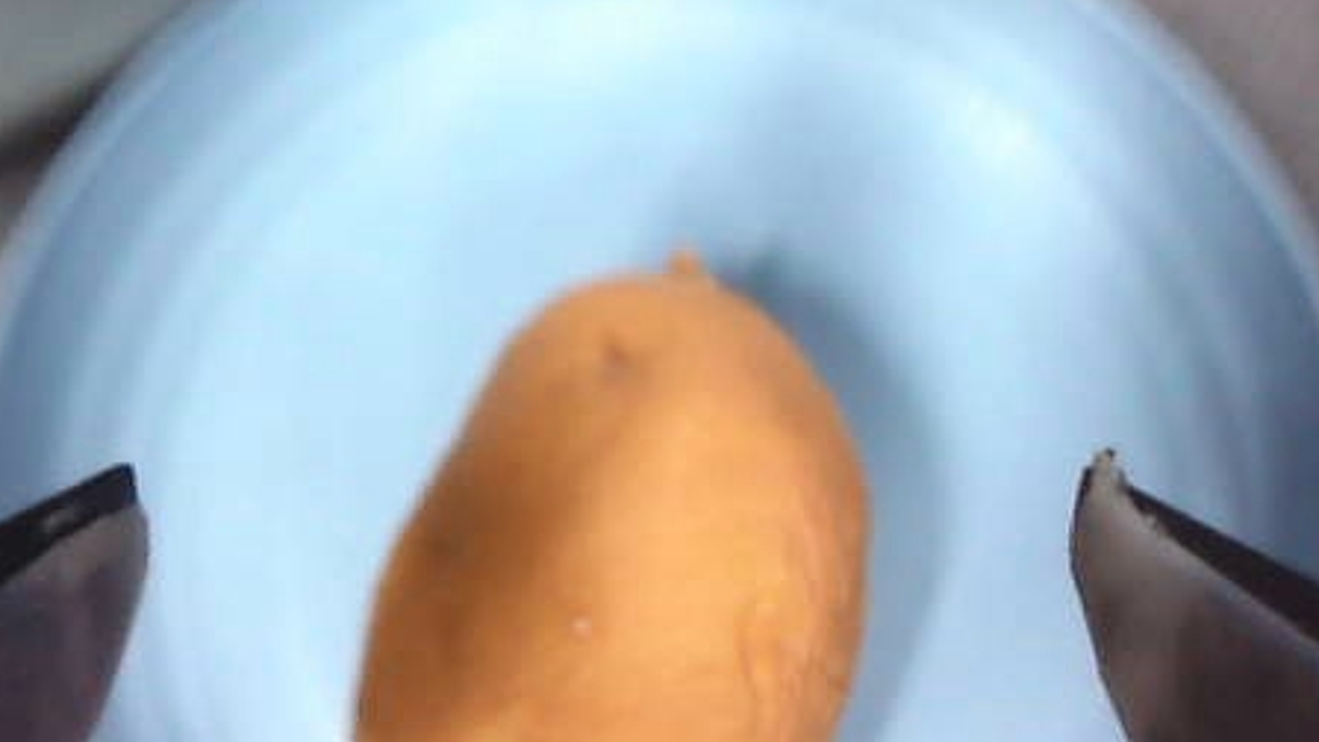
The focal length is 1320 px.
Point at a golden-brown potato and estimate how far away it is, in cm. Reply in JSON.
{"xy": [625, 613], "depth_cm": 14.7}
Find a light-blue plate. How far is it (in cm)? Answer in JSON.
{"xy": [1034, 195], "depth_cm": 20.7}
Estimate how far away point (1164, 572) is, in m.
0.11
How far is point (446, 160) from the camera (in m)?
0.22
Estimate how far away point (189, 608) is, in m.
0.21
